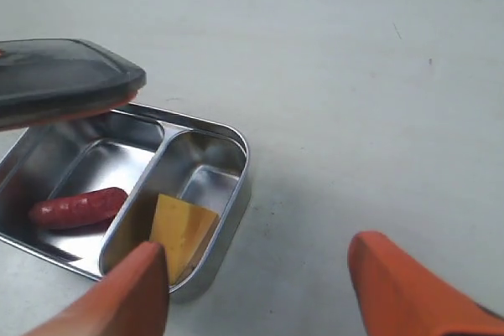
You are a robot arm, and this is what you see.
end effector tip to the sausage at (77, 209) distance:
0.29 m
